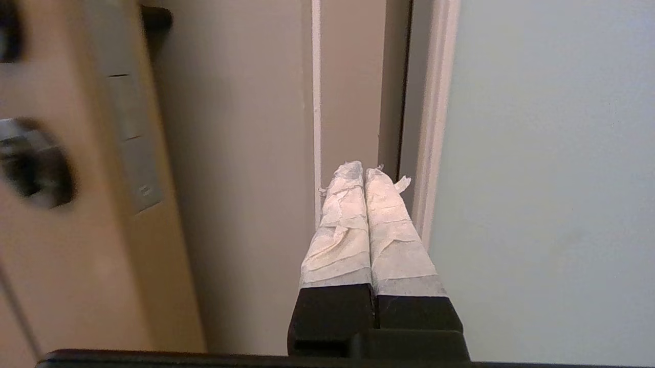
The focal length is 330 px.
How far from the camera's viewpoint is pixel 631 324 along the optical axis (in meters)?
0.272

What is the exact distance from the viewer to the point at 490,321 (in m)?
0.329

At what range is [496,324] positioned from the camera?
326 mm

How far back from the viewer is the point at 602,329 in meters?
0.283

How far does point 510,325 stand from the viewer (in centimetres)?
32.0

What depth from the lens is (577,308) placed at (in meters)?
0.289

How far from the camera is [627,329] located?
0.900ft
